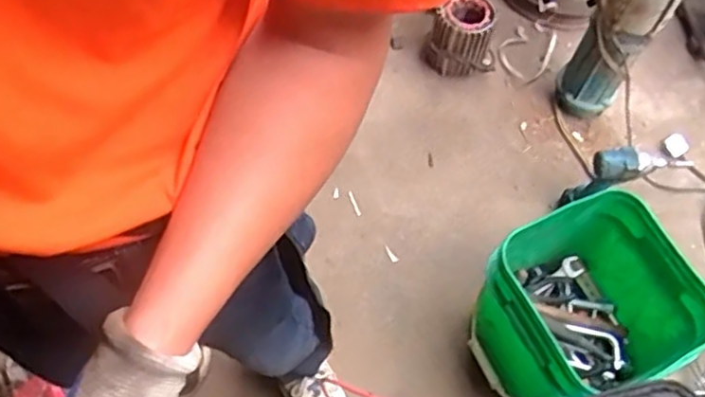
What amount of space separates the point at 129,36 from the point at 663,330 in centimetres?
101.1

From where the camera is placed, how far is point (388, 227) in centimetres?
132.5

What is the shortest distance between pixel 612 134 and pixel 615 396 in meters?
1.07

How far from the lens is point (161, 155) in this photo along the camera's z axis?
1.228ft

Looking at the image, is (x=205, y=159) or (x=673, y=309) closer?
(x=205, y=159)

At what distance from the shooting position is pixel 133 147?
365 mm

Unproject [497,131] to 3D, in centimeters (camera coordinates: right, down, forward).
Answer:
(30.9, -14.4, 140.6)

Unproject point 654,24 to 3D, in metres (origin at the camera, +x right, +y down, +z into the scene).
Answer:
(0.496, -0.287, 1.075)

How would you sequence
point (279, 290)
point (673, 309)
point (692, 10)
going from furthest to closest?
point (692, 10) > point (673, 309) > point (279, 290)

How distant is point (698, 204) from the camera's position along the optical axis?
1336 mm

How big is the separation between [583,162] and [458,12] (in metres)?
0.41

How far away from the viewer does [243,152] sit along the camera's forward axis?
0.36 meters

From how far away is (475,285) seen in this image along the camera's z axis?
1.24m

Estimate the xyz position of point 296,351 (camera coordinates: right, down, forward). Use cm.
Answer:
(-7.1, 19.2, 84.4)

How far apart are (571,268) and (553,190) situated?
21.3 cm

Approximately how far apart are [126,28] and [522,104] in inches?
48.69

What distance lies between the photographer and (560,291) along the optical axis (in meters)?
1.20

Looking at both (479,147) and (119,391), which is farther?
(479,147)

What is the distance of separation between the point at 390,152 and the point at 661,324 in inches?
23.53

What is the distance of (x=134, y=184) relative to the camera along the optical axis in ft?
1.22

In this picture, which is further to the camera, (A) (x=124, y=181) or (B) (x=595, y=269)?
(B) (x=595, y=269)

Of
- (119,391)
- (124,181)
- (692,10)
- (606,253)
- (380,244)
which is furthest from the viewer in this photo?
(692,10)

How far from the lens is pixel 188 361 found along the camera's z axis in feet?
1.14
